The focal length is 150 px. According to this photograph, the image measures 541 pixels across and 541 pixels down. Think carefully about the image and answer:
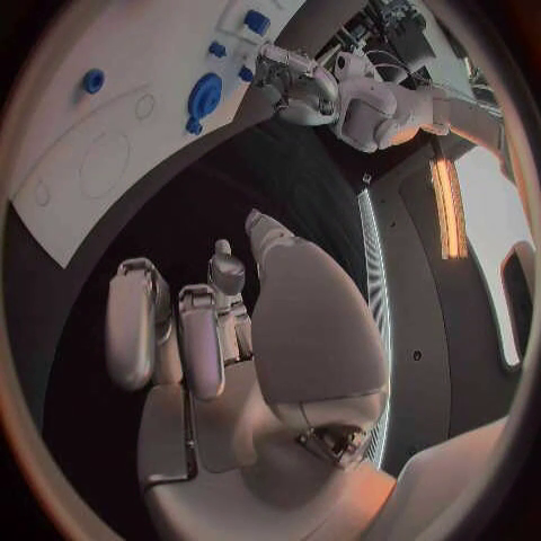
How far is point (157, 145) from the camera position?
0.151 m

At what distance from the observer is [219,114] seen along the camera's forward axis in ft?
0.774

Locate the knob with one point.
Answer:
[206,98]
